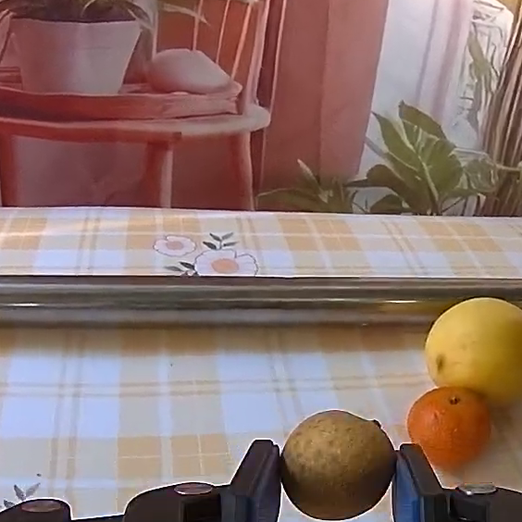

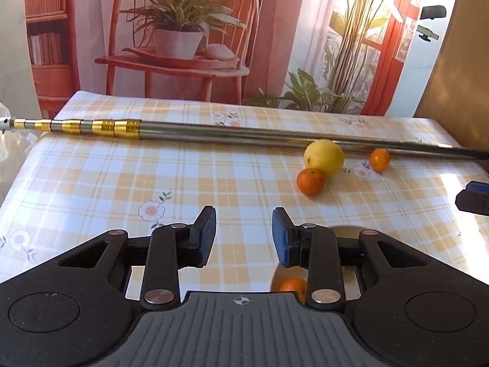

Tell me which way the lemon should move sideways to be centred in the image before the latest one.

left

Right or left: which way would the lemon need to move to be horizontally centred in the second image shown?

left

